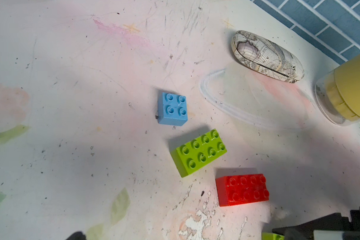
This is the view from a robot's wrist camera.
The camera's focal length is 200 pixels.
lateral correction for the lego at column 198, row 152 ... right
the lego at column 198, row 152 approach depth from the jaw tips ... 13.3 centimetres
